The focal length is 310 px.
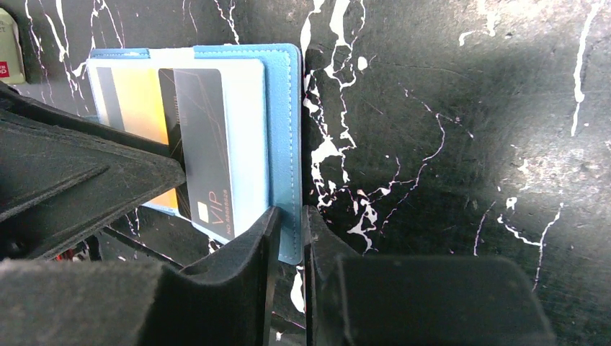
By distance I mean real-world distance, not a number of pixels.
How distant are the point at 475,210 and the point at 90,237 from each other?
0.32m

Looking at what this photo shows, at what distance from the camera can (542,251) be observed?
0.351 feet

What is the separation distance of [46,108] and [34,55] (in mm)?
144

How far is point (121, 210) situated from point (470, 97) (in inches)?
6.16

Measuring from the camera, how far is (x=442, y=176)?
0.12m

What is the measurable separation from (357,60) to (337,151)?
0.04 metres

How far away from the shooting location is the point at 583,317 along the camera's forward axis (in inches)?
4.20

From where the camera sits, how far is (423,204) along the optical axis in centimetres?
12.3

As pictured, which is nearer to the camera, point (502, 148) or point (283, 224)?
point (502, 148)

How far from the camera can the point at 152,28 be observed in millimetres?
170

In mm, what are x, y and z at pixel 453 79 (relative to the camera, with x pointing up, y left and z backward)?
(33, -50, -105)

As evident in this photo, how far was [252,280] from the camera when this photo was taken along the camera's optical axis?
0.08 m

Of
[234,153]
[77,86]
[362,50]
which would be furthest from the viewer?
[77,86]

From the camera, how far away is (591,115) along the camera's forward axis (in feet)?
0.30

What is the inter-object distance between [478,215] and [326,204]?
0.06 metres

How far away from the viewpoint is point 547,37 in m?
0.09

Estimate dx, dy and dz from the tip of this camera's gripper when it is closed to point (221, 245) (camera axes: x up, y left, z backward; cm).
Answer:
(-2.6, 4.5, -4.6)

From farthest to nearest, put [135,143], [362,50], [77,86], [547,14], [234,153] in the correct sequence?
1. [77,86]
2. [135,143]
3. [234,153]
4. [362,50]
5. [547,14]

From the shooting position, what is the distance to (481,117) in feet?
0.34

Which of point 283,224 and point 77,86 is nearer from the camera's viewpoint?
point 283,224

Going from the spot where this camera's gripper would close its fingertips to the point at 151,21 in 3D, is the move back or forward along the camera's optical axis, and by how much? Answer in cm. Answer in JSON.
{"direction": "forward", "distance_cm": 2.0}

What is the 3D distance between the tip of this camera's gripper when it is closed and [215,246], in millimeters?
75

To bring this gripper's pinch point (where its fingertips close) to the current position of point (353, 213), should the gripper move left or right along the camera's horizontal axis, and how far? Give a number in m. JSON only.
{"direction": "right", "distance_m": 0.029}

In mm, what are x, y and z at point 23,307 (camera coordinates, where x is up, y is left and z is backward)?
(-13, 28, -31)

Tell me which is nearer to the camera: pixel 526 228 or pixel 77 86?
pixel 526 228

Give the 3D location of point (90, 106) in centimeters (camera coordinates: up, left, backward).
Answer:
(5.1, 15.7, -22.5)
